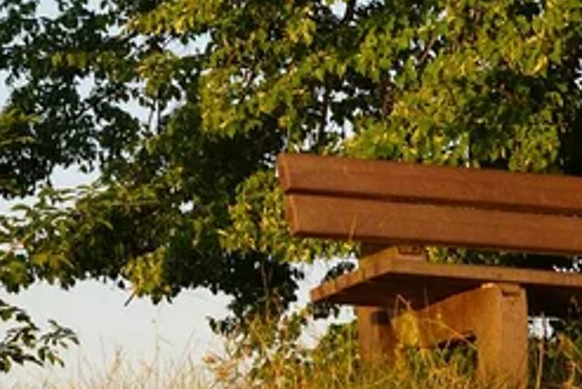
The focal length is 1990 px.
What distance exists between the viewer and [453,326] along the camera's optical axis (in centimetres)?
989

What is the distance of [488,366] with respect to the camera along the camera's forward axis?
939 centimetres

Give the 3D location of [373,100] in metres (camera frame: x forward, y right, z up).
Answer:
(15.22, 0.63, 0.72)

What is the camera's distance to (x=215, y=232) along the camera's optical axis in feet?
51.8

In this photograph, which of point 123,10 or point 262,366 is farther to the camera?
point 123,10

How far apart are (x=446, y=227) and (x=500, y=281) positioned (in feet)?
1.39

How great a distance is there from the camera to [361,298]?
33.1 ft

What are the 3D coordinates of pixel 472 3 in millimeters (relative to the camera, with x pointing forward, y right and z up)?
(13419, 1227, 1291)

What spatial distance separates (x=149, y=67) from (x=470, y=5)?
3.56 meters

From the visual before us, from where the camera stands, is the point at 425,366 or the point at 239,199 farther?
the point at 239,199

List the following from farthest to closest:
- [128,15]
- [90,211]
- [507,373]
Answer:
1. [128,15]
2. [90,211]
3. [507,373]

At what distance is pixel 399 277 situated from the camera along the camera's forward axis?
9.32m

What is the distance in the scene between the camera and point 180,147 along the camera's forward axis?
654 inches

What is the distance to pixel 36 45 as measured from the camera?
17970mm

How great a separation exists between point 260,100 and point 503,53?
2066 millimetres

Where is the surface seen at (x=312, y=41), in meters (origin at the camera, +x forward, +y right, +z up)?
(14.32, 0.15, 1.10)

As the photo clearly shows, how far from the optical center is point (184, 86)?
643 inches

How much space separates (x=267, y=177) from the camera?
1550 cm

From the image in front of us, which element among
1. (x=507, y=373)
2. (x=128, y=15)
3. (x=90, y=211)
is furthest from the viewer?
(x=128, y=15)

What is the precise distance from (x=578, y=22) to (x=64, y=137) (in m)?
6.47

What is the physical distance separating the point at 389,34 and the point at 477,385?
510cm

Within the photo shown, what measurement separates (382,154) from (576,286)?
13.7 feet

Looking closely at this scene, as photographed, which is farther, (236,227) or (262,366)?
(236,227)
